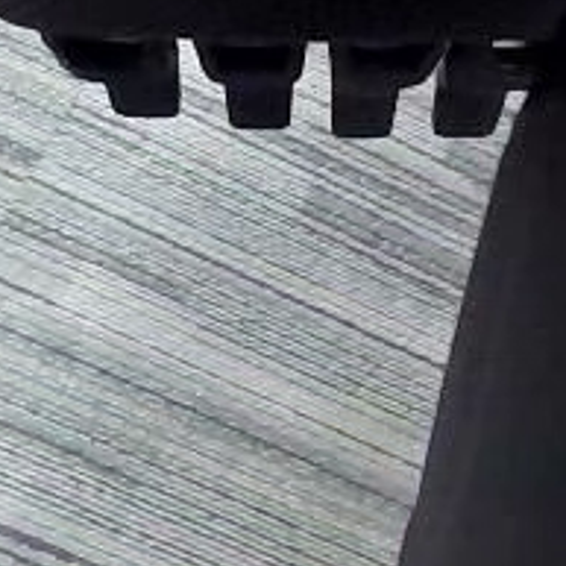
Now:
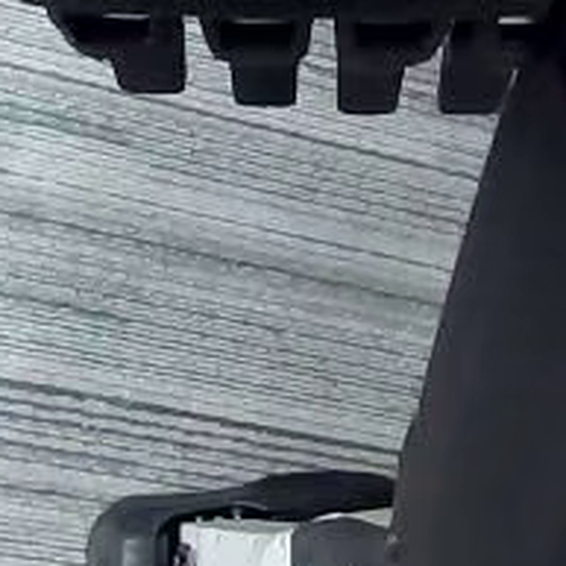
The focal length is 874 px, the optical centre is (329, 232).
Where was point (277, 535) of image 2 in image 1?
out of view
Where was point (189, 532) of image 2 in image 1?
out of view
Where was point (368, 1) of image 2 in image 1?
on the gripper
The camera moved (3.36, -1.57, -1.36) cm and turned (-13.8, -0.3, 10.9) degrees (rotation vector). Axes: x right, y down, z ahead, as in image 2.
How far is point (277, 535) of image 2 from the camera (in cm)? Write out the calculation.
In image 1: out of view, so can't triangulate
Estimated depth ≈ 40.2 cm
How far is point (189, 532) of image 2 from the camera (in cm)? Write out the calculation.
In image 1: out of view, so can't triangulate
Estimated depth ≈ 48.9 cm
